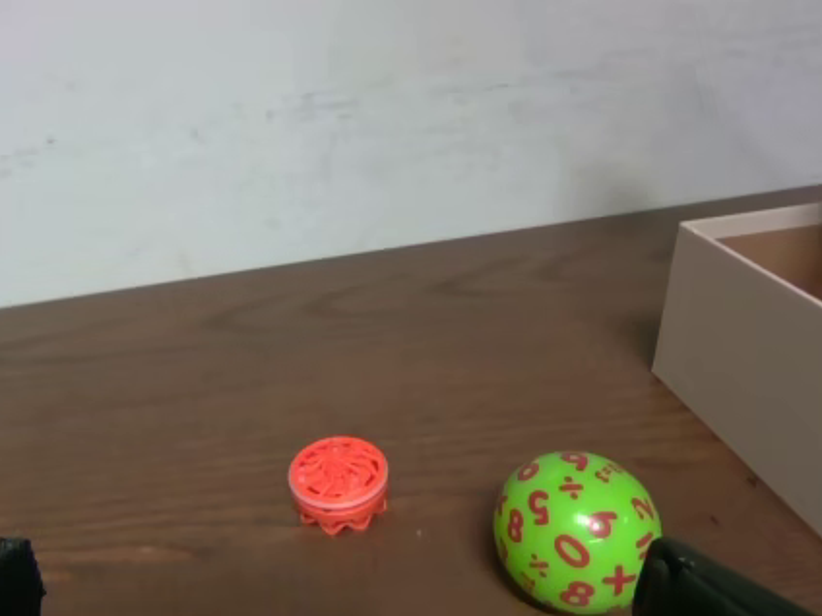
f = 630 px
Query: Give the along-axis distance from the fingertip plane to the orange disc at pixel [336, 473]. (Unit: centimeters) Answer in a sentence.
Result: Measured along the approach axis, the fingertips are short of the orange disc at pixel [336, 473] by 19.0 centimeters.
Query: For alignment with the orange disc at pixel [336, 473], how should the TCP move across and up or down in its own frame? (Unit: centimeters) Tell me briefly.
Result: The gripper should go 0.5 centimeters right and 12.6 centimeters down.
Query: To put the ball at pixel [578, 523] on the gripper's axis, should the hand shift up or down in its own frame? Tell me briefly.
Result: Move down.
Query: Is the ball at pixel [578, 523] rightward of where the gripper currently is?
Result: Yes
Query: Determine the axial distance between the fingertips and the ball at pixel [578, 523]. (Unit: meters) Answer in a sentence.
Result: The forward offset of the ball at pixel [578, 523] from the gripper's fingertips along the gripper's pointing direction is 0.112 meters.
